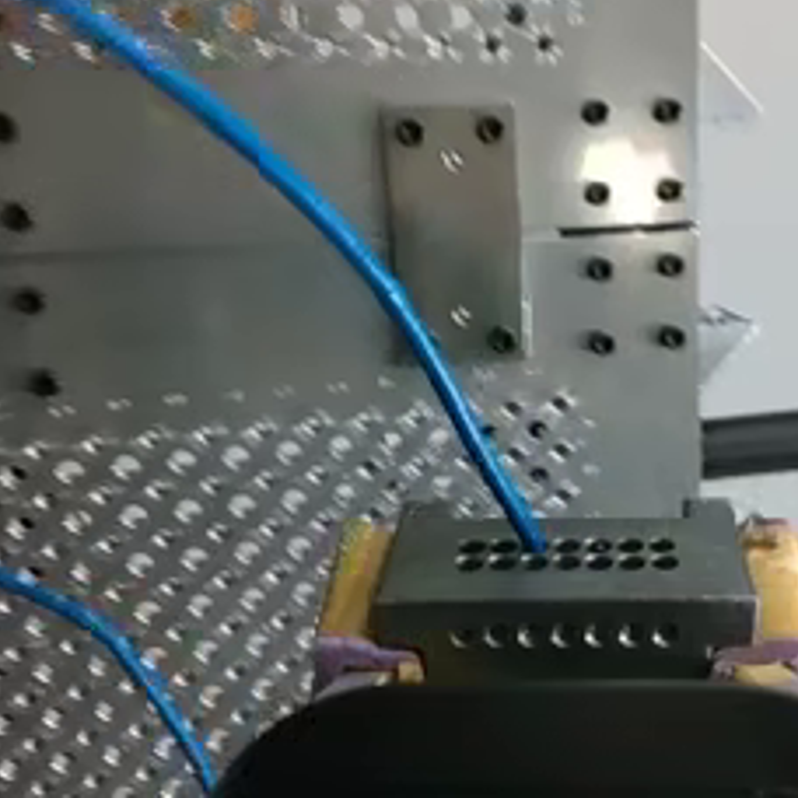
A gripper closing on the metal plate needs an opening of about 4.9 centimetres.
At full length, the metal plate measures close to 9.7 centimetres.
From where the picture was taken, the metal plate is about 40.2 centimetres away.
